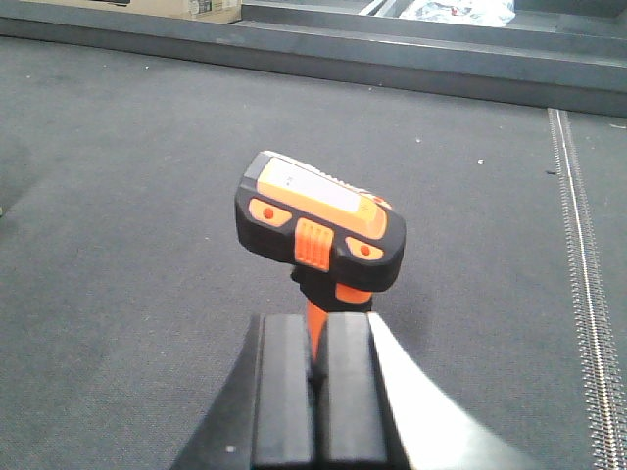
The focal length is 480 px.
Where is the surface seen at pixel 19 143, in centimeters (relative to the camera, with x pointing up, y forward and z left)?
(10.7, 69.9, 41.7)

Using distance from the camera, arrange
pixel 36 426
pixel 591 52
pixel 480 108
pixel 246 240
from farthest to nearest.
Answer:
pixel 591 52 > pixel 480 108 > pixel 36 426 > pixel 246 240

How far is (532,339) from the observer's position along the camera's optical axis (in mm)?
424

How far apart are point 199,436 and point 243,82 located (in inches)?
33.88

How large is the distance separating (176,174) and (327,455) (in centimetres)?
59.1

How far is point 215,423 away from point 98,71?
970mm

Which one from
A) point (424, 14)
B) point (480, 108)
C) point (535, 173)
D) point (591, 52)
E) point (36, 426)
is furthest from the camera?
point (424, 14)

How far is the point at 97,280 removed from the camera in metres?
0.478

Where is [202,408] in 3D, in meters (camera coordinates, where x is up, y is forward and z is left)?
(-0.144, 0.369, 0.083)

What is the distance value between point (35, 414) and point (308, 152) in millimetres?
444

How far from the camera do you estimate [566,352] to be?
0.414m

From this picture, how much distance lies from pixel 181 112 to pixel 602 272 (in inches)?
24.45

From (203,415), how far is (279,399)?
308 mm

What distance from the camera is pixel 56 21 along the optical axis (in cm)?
101.0

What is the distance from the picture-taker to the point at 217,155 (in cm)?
67.5

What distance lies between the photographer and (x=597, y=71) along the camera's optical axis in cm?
74.7

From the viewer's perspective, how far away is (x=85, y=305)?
452 mm

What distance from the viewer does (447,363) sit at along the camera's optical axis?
404 millimetres

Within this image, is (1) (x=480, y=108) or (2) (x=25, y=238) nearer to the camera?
(2) (x=25, y=238)

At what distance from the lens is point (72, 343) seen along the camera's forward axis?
418mm

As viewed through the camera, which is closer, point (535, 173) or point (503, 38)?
point (535, 173)

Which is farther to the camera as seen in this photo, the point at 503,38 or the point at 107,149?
the point at 503,38

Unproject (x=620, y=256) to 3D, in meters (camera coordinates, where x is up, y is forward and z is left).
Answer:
(-0.039, 0.510, -0.321)
